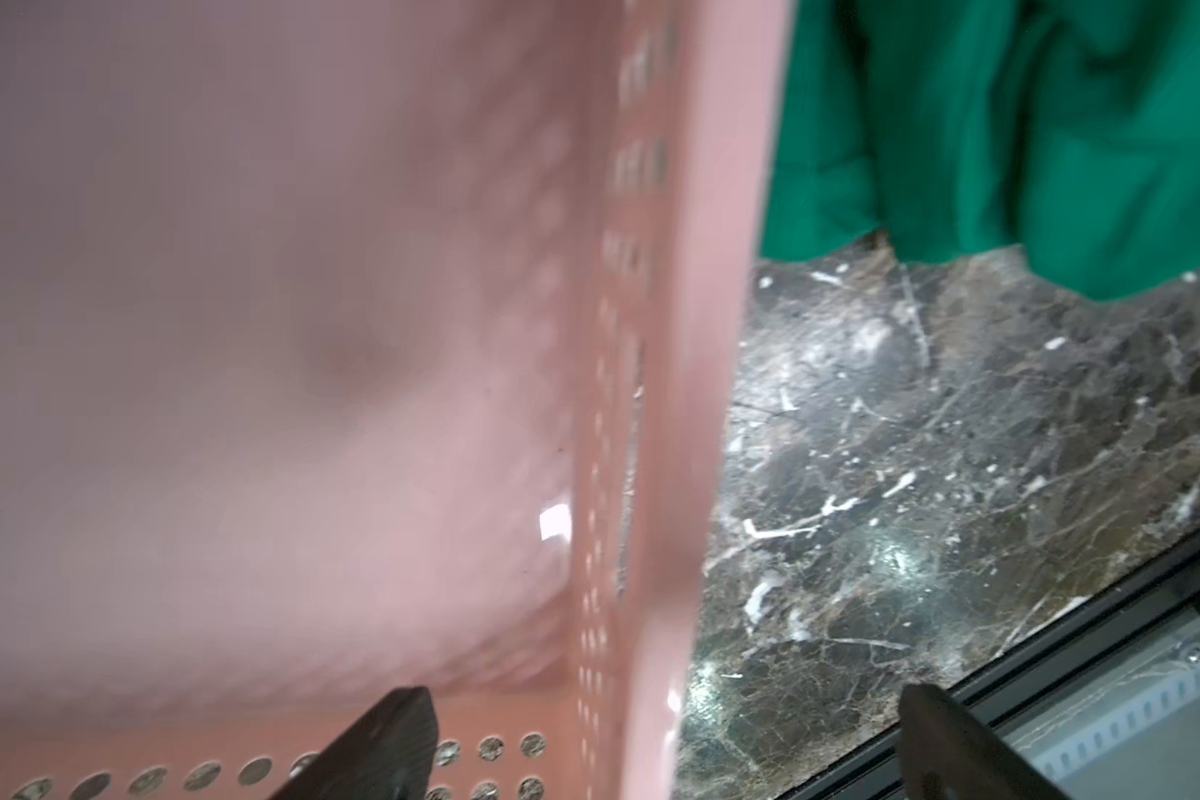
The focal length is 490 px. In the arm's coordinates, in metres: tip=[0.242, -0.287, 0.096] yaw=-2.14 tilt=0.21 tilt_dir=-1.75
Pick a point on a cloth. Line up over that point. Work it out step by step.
Cloth: pixel (1111, 132)
Spot straight below the gripper: (662, 707)
Offset right in the picture ≈ 0.086 m
Offset up in the picture ≈ 0.096 m
Picture right, in the arm's axes = (cos(yaw), sin(yaw)) = (cos(-2.14), sin(-2.14)) = (-0.539, -0.842)
Picture up, in the arm's axes = (-sin(yaw), cos(yaw)) = (0.842, -0.539)
Move = offset right · picture right + offset up · picture up = 0.086 · (-0.539, -0.842) + 0.096 · (0.842, -0.539) = (0.034, -0.124) m
Target = tip + move = (0.242, -0.287) + (0.034, -0.124) = (0.276, -0.411) m
Distance to move = √(0.034² + (-0.124)²) = 0.129 m
Lined up before moving (within 0.02 m)? 0.129 ≥ 0.02, so no
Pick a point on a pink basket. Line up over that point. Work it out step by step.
Pink basket: pixel (360, 262)
Spot straight below the gripper: (662, 707)
Offset right in the picture ≈ -0.066 m
Offset up in the picture ≈ 0.073 m
Picture right, in the arm's axes = (cos(yaw), sin(yaw)) = (cos(-2.14), sin(-2.14)) = (-0.539, -0.842)
Picture up, in the arm's axes = (-sin(yaw), cos(yaw)) = (0.842, -0.539)
Move = offset right · picture right + offset up · picture up = -0.066 · (-0.539, -0.842) + 0.073 · (0.842, -0.539) = (0.097, 0.016) m
Target = tip + move = (0.242, -0.287) + (0.097, 0.016) = (0.339, -0.271) m
Distance to move = √(0.097² + 0.016²) = 0.098 m
Lined up before moving (within 0.02 m)? 0.098 ≥ 0.02, so no
